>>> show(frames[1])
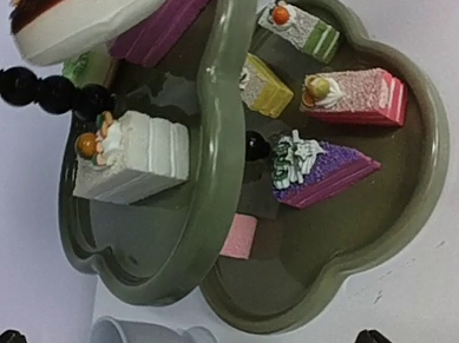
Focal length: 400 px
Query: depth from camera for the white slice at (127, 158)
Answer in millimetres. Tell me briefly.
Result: About 164 millimeters.
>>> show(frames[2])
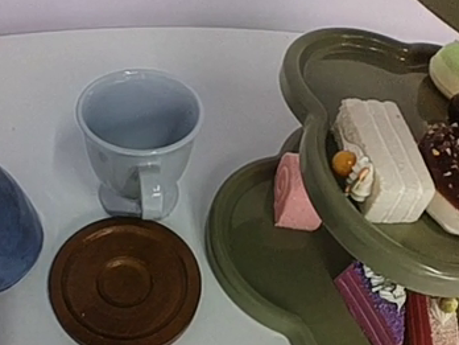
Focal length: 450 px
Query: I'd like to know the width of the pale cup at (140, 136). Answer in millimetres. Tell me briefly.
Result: Approximately 69 millimeters.
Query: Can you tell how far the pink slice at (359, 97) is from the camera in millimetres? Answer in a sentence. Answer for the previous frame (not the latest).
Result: That's 226 millimeters.
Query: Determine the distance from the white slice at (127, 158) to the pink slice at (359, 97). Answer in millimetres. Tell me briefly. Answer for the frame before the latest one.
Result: Estimated: 145 millimeters.
